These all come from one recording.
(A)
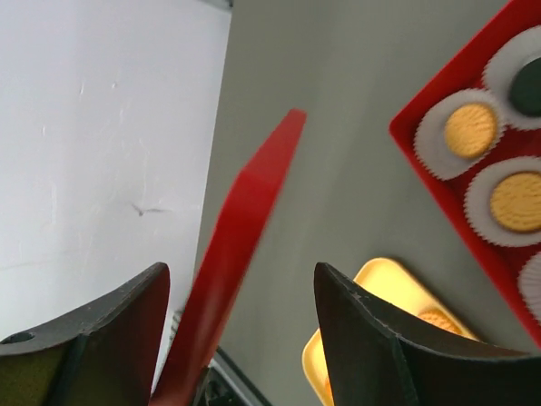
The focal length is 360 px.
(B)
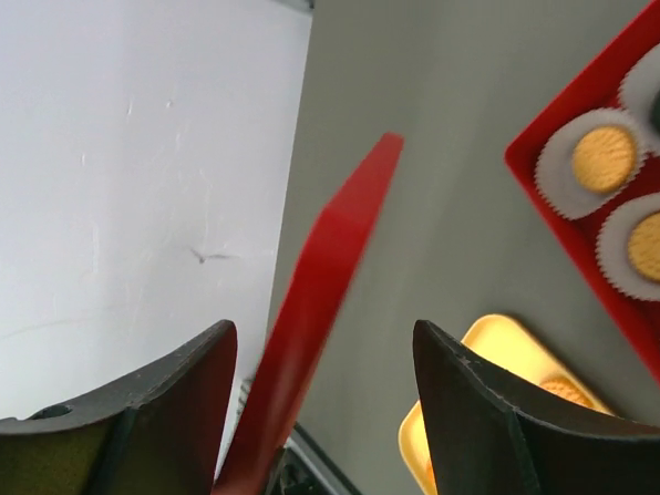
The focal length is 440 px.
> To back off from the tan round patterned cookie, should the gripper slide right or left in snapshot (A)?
left
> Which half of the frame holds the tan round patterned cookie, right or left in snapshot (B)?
right
